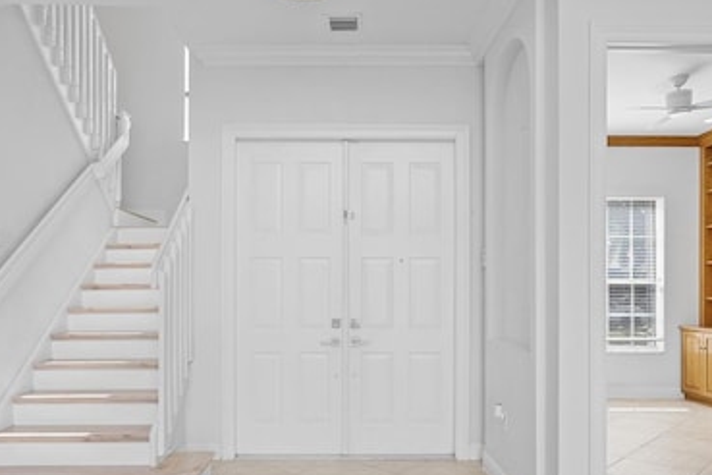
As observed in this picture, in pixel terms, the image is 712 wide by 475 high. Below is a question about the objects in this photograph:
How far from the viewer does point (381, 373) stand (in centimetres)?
404

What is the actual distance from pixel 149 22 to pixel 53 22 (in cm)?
275

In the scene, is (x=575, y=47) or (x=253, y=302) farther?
(x=253, y=302)

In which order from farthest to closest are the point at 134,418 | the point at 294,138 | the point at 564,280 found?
the point at 294,138, the point at 134,418, the point at 564,280

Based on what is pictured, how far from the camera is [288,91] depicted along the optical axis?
420 cm

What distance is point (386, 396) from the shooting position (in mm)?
4022

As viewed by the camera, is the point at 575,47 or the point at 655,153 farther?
the point at 655,153

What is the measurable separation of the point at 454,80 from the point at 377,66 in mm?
562

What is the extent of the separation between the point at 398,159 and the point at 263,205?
40.9 inches

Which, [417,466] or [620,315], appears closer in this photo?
[417,466]

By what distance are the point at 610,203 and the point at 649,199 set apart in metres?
0.39

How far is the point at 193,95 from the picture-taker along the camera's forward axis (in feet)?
13.7

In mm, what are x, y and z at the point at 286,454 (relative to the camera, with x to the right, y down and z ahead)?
(-506, 1582, 3954)

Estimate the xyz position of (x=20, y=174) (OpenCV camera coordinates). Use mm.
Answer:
(-2266, -411, 3840)

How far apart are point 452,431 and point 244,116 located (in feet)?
8.96

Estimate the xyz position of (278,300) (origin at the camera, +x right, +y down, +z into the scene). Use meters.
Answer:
(-0.56, 0.47, 4.07)

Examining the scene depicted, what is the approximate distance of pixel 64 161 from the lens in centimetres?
451

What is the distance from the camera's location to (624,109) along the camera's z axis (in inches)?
216

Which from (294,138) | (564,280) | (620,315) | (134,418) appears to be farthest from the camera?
(620,315)

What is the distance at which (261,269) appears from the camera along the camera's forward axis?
4.10 meters

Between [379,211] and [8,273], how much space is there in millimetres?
2460

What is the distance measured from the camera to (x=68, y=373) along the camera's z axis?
370cm

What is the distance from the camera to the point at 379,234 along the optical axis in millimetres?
4134
